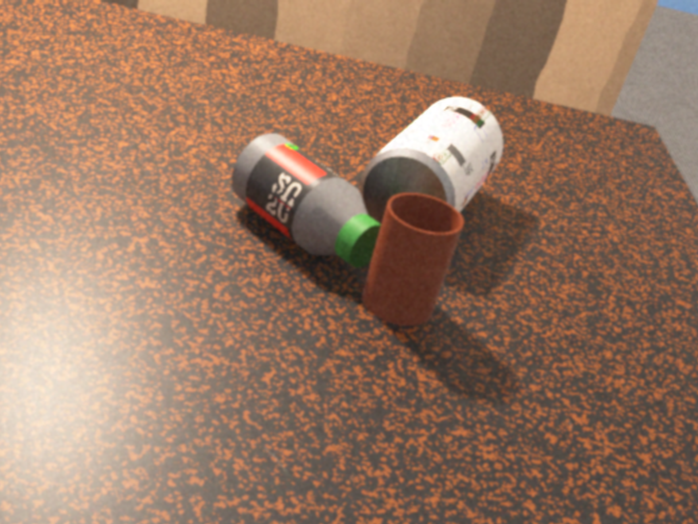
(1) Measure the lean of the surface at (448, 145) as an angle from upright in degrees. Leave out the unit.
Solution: 71
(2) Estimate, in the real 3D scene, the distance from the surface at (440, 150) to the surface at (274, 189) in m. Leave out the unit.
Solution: 0.11
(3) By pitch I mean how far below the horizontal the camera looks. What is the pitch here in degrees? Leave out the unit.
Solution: 32
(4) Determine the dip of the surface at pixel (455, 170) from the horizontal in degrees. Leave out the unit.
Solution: 45
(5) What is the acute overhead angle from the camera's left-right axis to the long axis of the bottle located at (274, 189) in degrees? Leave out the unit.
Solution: 46
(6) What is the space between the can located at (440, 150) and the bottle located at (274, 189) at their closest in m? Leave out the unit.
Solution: 0.02
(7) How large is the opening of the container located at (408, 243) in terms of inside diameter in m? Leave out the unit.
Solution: 0.04
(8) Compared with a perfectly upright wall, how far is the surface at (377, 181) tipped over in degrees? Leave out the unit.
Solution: 0
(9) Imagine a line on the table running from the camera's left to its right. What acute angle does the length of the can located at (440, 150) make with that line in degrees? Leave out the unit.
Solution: 66
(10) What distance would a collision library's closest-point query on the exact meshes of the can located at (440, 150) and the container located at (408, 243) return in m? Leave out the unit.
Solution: 0.04
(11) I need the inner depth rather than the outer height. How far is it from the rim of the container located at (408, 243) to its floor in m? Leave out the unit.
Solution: 0.06
